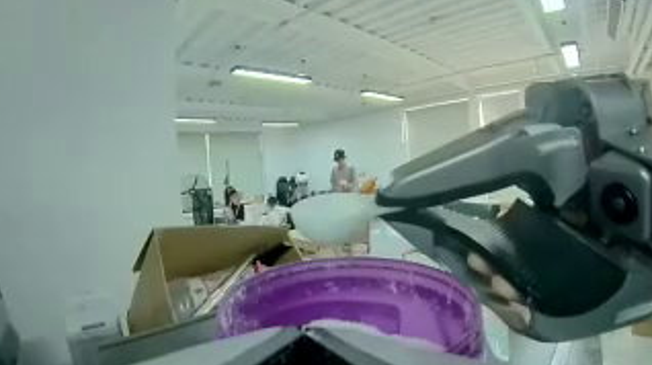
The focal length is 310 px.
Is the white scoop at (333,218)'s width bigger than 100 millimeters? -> No
